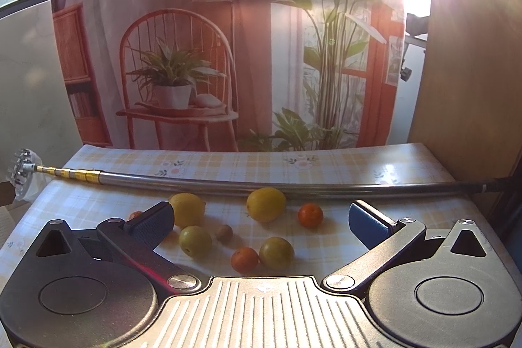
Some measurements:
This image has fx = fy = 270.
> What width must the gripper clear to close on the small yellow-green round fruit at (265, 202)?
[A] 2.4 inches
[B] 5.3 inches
[A]
